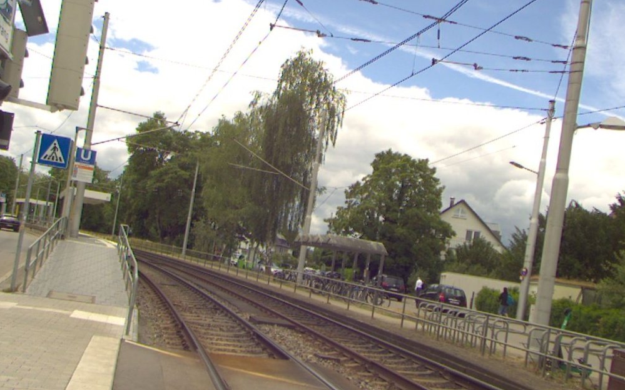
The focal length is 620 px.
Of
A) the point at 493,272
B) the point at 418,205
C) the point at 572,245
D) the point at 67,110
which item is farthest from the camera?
the point at 418,205

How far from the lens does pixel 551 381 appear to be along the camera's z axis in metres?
11.0

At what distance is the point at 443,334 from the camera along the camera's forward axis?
17.7 meters

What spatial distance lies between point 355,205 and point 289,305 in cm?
3914

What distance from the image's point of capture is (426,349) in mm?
13478

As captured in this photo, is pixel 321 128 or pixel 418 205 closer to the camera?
pixel 321 128

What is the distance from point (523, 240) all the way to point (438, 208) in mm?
12046

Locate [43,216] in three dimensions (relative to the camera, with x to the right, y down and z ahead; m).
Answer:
(-26.95, 2.09, 60.51)

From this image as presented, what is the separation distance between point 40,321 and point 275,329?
598cm

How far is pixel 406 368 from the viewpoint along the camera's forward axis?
39.1ft

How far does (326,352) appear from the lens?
41.2 ft

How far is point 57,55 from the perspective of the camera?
4.99 m

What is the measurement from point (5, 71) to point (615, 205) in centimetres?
4683

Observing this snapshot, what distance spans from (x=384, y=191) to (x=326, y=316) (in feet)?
124

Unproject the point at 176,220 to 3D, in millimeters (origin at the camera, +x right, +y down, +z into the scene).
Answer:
(-15380, 2753, 68786)

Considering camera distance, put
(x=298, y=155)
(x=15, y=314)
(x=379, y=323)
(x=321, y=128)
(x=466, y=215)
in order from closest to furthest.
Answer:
1. (x=15, y=314)
2. (x=379, y=323)
3. (x=321, y=128)
4. (x=298, y=155)
5. (x=466, y=215)

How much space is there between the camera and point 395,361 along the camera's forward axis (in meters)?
12.6

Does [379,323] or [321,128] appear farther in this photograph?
[321,128]

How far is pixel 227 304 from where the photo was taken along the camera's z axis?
731 inches

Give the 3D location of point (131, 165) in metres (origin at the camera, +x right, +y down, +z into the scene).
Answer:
(-22.77, -3.56, 76.58)

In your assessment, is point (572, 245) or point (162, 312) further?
point (572, 245)

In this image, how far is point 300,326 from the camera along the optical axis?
614 inches

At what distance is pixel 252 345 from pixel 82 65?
24.5 feet
